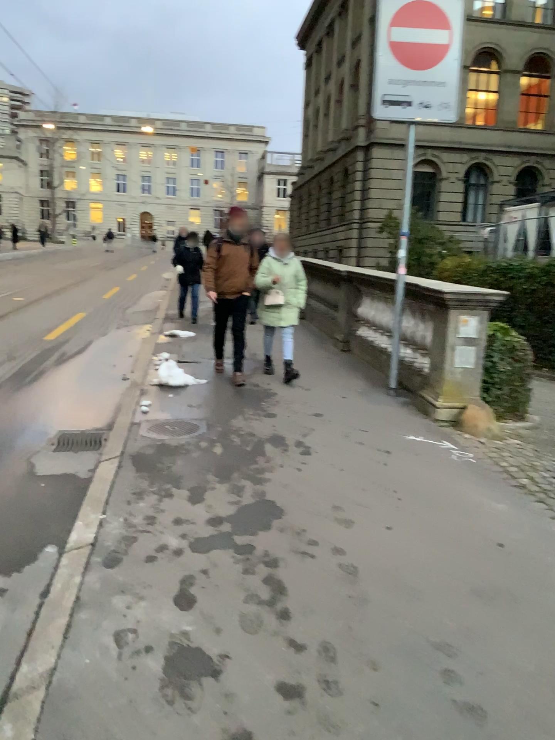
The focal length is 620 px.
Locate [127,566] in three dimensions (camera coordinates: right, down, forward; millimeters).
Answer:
(-662, 909, 2732)

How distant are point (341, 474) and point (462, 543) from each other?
3.20ft

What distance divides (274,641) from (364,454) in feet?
6.74

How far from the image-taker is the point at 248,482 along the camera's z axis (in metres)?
3.65

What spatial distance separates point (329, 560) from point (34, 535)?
4.98ft

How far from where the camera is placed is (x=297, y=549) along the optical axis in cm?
291

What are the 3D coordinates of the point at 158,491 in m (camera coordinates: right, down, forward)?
(-0.67, 0.74, 3.51)

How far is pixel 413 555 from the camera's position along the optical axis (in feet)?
9.47

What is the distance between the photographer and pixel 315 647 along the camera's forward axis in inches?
87.8

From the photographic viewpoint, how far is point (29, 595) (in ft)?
8.54

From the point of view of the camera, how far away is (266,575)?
2682 millimetres

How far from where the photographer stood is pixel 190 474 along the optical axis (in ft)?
12.3

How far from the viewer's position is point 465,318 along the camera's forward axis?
4996 mm

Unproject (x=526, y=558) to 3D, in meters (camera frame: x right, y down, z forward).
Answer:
(1.18, 0.93, 2.91)

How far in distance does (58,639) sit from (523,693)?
163 cm

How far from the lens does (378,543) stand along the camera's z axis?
2982 millimetres

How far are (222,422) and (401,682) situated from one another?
286 cm
